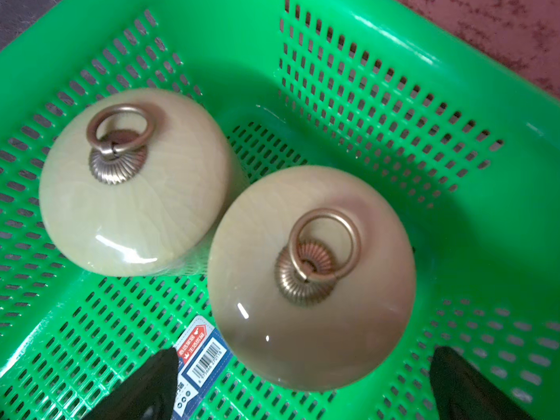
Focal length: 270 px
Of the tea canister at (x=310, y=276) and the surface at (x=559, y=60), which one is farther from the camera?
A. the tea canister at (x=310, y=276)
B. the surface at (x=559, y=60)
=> B.
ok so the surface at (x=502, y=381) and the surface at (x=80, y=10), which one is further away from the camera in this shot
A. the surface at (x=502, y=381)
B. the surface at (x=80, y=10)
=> B.
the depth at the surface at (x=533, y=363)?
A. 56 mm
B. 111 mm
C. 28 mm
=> B.
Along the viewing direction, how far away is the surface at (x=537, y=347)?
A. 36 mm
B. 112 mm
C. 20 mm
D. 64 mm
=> B.
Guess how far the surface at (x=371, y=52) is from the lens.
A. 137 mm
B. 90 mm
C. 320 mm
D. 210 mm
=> A.
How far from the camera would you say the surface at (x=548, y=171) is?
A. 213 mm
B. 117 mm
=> B.
